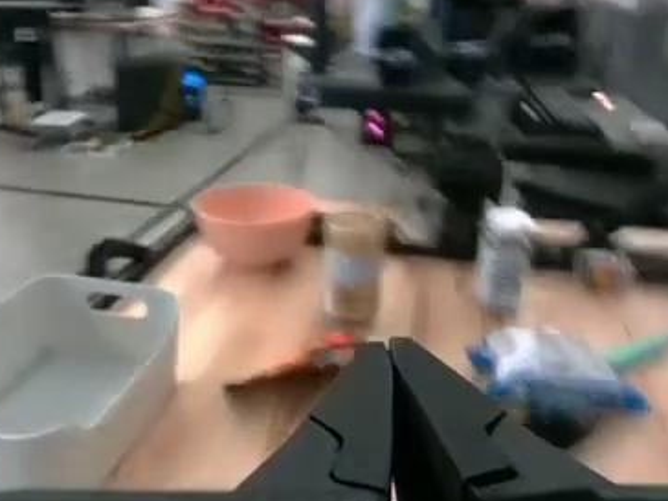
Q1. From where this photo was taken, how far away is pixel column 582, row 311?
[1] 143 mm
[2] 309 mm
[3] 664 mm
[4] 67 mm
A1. 3

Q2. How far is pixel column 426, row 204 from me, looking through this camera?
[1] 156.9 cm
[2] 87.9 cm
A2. 2

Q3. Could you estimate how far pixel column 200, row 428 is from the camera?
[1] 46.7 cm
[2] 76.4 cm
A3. 1

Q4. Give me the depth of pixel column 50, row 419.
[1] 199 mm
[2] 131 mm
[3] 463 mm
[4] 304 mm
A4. 3

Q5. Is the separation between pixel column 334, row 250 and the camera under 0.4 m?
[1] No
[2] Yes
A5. 1

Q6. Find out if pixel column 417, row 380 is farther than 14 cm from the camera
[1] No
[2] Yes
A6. 1

